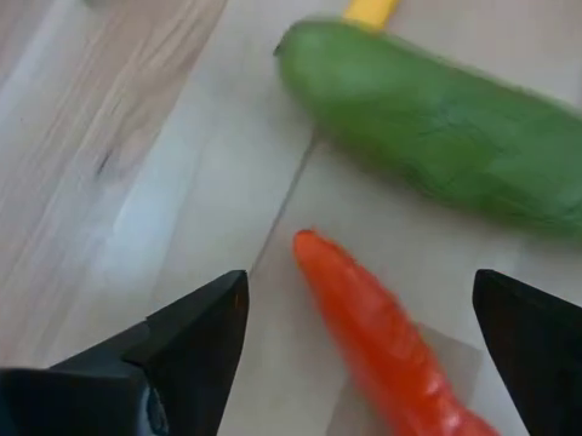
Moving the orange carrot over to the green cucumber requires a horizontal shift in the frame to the right.
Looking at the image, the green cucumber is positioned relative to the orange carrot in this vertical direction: up.
